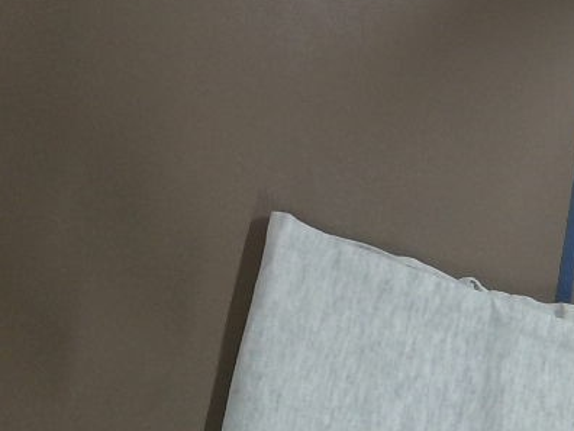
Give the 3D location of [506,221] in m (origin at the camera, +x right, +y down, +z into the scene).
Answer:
(0.098, 0.003, 0.302)

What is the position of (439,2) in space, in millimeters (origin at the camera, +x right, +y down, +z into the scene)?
(67, -94, 298)

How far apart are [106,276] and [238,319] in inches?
1.90

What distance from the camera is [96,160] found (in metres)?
0.220

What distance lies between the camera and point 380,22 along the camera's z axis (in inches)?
11.09

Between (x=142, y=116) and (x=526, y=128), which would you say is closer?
(x=142, y=116)

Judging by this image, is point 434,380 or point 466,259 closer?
point 434,380

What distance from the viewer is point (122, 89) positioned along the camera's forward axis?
0.748 feet

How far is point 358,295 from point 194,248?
68 millimetres

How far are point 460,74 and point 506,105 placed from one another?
0.094ft

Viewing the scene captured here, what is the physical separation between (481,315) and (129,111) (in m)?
0.165

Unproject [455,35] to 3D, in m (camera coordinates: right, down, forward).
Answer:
(0.075, -0.080, 0.300)

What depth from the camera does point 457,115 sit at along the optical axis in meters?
0.294

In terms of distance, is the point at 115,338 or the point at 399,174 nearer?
the point at 115,338

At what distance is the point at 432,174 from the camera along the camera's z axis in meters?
0.284

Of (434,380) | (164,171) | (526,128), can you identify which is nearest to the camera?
(164,171)

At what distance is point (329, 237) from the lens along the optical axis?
0.255 meters

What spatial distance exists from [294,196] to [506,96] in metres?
0.122

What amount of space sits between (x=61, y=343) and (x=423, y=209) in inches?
6.00

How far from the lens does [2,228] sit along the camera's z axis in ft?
0.670

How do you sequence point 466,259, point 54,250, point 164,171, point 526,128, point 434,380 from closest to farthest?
point 54,250 < point 164,171 < point 434,380 < point 466,259 < point 526,128

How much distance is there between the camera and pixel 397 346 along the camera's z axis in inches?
10.43

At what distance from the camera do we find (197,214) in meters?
0.234
